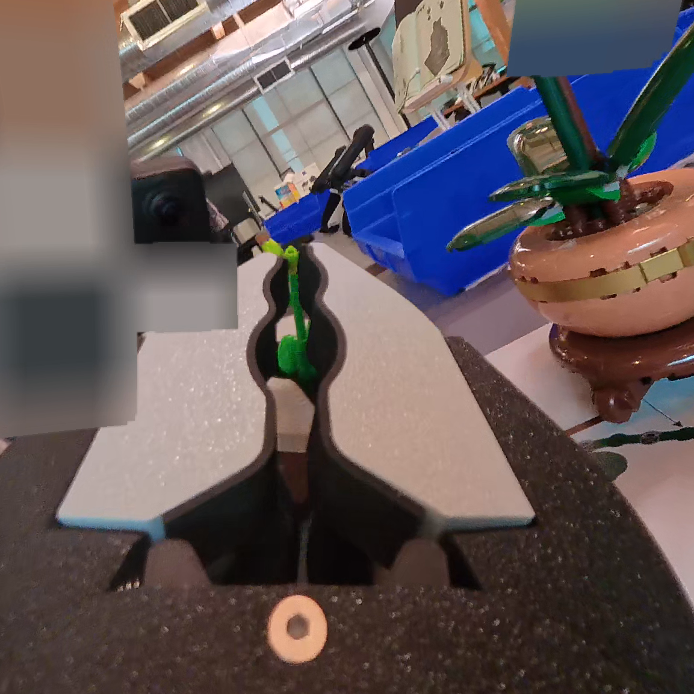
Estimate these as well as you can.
Is the spot at pixel (298, 664) less than 1.3 inches away from where the picture was taken? Answer yes or no. -> no
Less than 1 inch from the camera: is that where the spot at pixel (635, 691) is? Answer yes or no. -> no
Depth reading at the spot at pixel (359, 309)? -> about 4.0 inches
Please tell me the depth of the pot model located at (631, 266) as seen from the camera. -> about 6.8 inches
Does the spot at pixel (325, 567) or the spot at pixel (141, 34) sit farther from the camera? -> the spot at pixel (141, 34)
In the actual world, the spot at pixel (335, 401) is how far from the pot model located at (631, 266)? -> about 5.5 inches
Distance of the spot at pixel (181, 353) from camera < 2 inches? Answer yes or no. -> no
